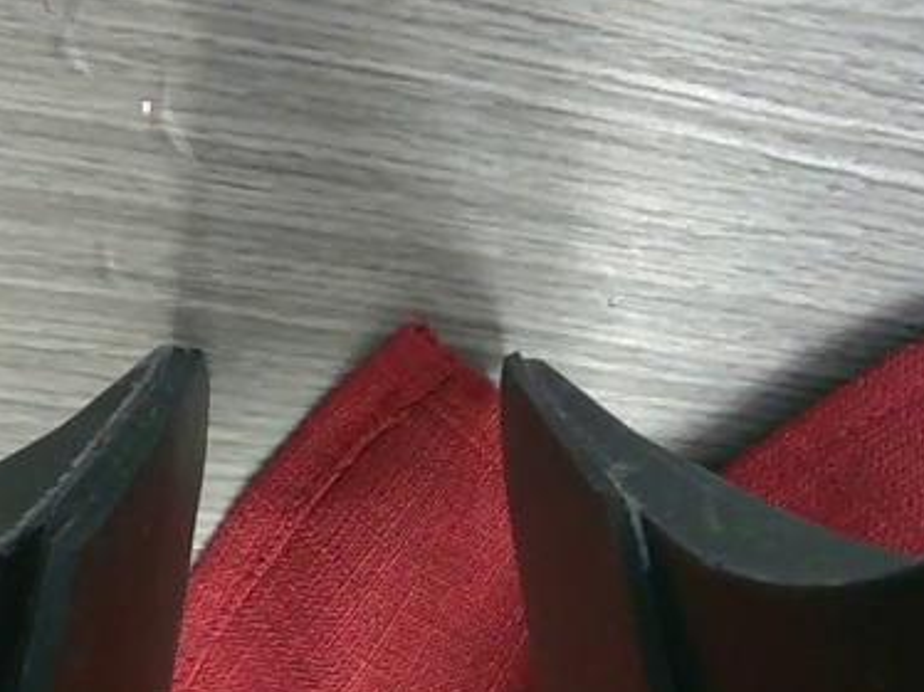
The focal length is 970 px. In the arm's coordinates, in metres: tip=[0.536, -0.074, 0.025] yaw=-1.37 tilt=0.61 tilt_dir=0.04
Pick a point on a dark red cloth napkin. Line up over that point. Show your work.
Dark red cloth napkin: at (352, 688)
Going straight down, the gripper lands at: (348, 363)
Error right in the picture ≈ 0.001 m
Error up in the picture ≈ -0.062 m
Picture right, in the arm's axes = (cos(yaw), sin(yaw)) = (cos(-1.37), sin(-1.37)) = (0.199, -0.980)
Picture up, in the arm's axes = (-sin(yaw), cos(yaw)) = (0.980, 0.199)
Move = error right · picture right + error up · picture up = 0.001 · (0.199, -0.980) + (-0.062) · (0.980, 0.199) = (-0.061, -0.013) m
Target = tip + move = (0.536, -0.074) + (-0.061, -0.013) = (0.475, -0.087) m
Distance to move = √((-0.061)² + (-0.013)²) = 0.062 m
Lined up already (within 0.02 m)? 0.062 ≥ 0.02, so no
